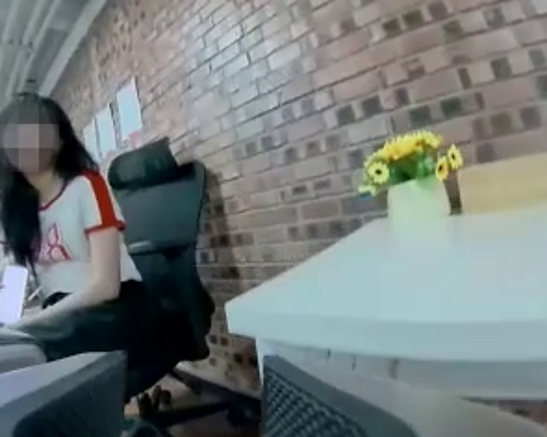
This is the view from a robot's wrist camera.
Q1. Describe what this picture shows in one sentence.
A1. A person with long dark hair and a white shirt with red sleeves sits on an office chair by a brick wall, with a white table holding a pot of yellow flowers to the right.

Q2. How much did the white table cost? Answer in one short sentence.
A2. I can't tell the table's price from the photo.

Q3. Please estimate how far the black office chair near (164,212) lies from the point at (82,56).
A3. Around 144.1 centimetres.

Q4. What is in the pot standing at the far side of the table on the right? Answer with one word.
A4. Flowers

